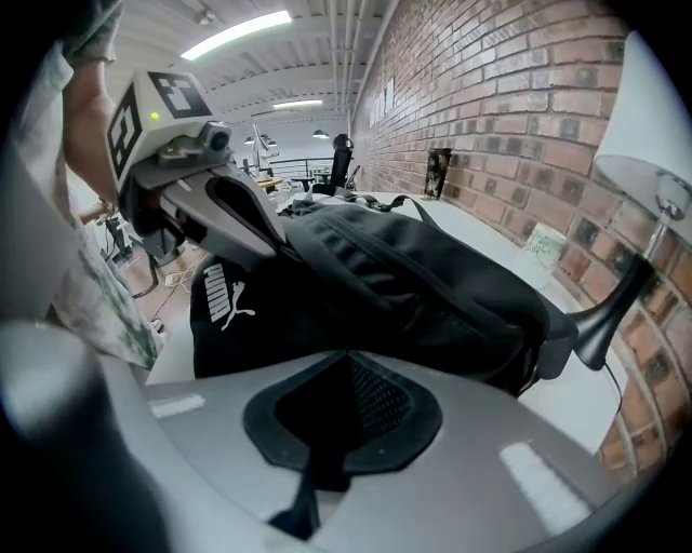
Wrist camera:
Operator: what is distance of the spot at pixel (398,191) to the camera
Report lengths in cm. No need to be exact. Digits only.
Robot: 109
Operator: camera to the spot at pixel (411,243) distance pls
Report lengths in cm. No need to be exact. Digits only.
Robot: 12
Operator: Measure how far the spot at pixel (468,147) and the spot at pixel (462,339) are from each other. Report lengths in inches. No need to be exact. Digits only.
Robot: 25
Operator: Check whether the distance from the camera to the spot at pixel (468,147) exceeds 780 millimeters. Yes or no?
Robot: No
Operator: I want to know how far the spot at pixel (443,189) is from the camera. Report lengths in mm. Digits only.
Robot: 566
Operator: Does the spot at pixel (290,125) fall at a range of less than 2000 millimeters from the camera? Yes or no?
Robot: No
